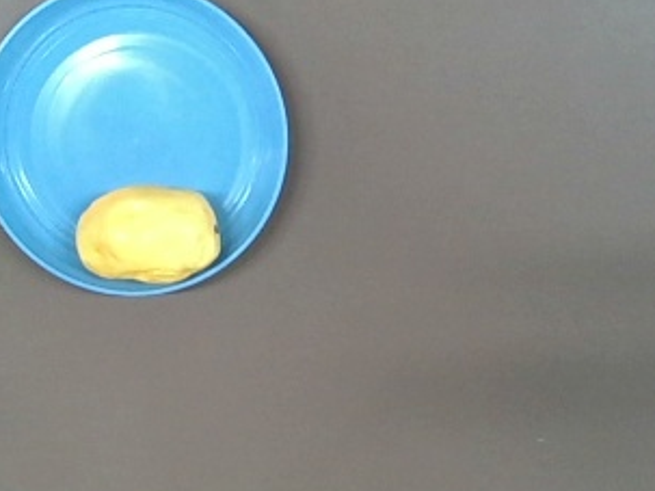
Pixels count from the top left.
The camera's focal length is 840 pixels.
Input: What depth would a depth sensor at the camera report for the spot at 174,377? A rough figure will do.
Output: 0.57 m
Input: The spot at 407,466 vs the spot at 191,7, which is nearer the lens?
Output: The spot at 191,7
Input: how far is it the spot at 560,249 to the spot at 560,137
A rough figure will do.
Output: 0.07 m
Input: How far does the camera sit from the spot at 509,208? A rough figure will do.
Output: 0.57 m
Input: Estimate depth: the spot at 560,137. A rough figure will do.
Output: 0.56 m
